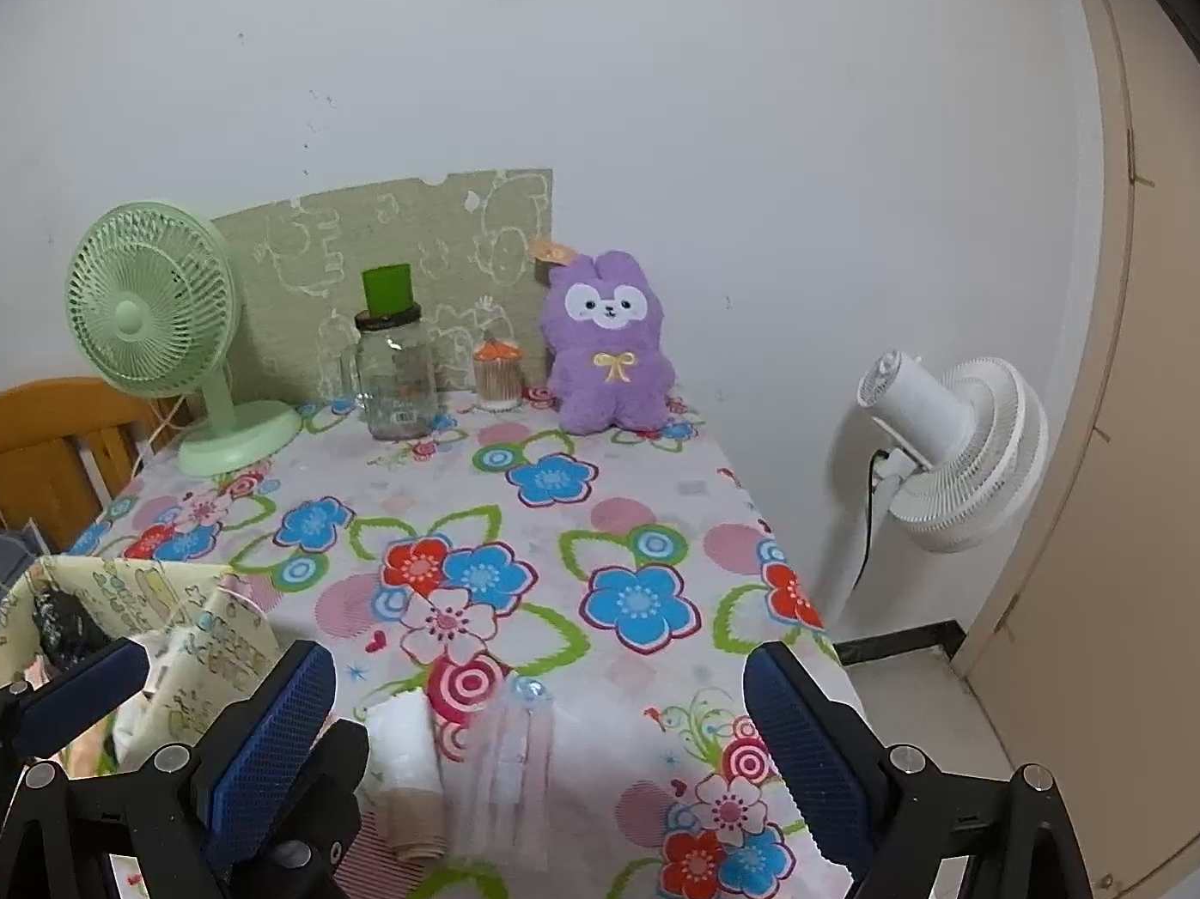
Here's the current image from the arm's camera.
> An arrow in the image starts at the purple plush toy and ends at the green fan. Ignoring vertical movement, which way does it point, left or right?
left
> Does the right side of the frame lie nearer to the green fan than the left side does?
no
